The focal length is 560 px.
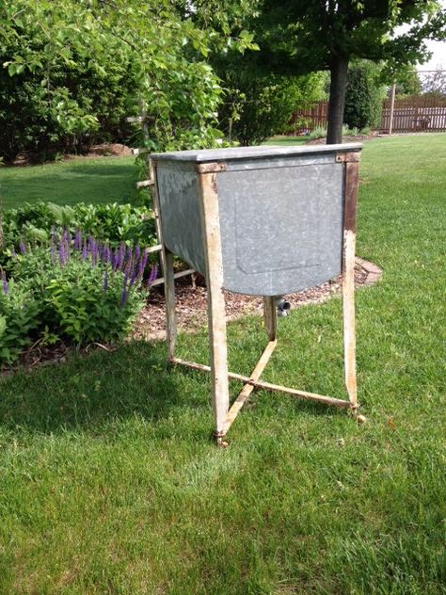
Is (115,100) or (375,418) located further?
(115,100)

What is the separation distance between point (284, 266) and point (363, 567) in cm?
111

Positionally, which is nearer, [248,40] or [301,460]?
[301,460]

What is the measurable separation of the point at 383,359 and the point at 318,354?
0.36 meters

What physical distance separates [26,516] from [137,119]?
2787mm

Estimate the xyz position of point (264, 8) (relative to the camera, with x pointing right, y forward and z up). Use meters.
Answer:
(0.59, 7.94, 4.08)

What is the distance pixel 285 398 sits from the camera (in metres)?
2.77

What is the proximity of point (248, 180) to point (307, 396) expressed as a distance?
3.69 ft

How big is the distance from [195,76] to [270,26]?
420 centimetres

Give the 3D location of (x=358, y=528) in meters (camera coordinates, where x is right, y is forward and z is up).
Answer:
(0.46, 1.89, -0.78)

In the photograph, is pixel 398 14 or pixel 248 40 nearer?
pixel 248 40

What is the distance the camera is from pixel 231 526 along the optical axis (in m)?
1.95

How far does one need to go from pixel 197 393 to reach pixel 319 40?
6612mm

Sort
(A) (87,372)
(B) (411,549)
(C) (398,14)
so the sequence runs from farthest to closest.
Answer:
(C) (398,14) → (A) (87,372) → (B) (411,549)

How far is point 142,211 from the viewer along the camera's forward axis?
14.2 ft

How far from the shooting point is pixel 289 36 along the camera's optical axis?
808 cm

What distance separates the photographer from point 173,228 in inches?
106

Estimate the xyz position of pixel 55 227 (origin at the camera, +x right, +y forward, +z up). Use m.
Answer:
(-1.21, 4.03, 0.50)

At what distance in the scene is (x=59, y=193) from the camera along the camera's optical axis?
32.8ft

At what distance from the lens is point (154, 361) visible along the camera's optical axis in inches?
128

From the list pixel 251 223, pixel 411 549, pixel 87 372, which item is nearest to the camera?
pixel 411 549

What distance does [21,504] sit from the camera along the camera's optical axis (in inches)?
82.4

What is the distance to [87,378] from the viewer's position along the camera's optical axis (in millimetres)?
3055
